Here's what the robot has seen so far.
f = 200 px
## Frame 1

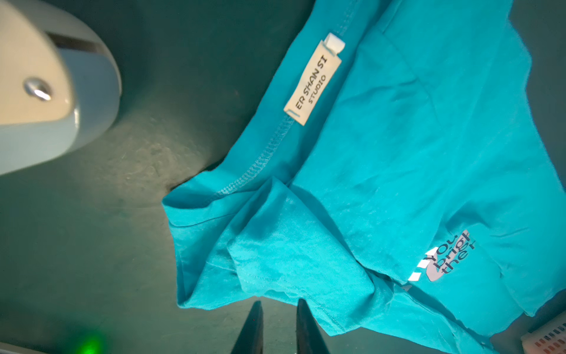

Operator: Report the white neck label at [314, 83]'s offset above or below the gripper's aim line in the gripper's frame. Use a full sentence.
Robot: In the end effector frame, the vertical misalignment between the approach axis and the white neck label at [314, 83] is 3.3 inches up.
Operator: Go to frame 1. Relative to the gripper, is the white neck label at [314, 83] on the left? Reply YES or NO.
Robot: NO
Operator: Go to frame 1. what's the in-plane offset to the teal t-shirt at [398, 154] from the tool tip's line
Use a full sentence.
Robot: The gripper is lined up with the teal t-shirt at [398, 154] once it moves 3.3 inches right and 1.7 inches up.
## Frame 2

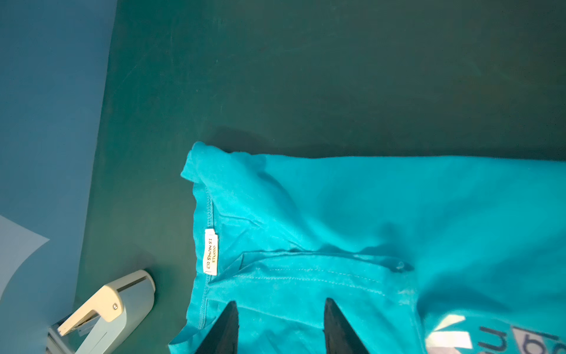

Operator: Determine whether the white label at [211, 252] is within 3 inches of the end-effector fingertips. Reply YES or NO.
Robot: NO
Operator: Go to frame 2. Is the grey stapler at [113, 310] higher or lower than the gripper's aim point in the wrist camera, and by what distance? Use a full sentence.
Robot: Aligning the fingers with the grey stapler at [113, 310], as seen in the wrist camera, takes a vertical move of 4.6 inches down.
